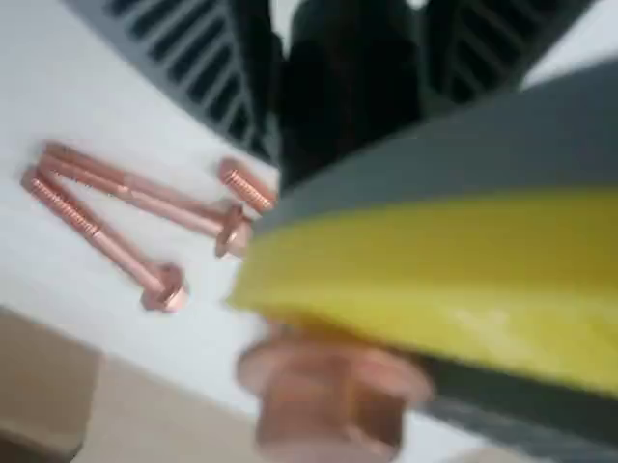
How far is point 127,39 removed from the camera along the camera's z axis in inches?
2.37

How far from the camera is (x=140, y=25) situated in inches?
2.40

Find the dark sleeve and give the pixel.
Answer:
(348, 107)

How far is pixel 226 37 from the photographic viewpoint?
0.069 m
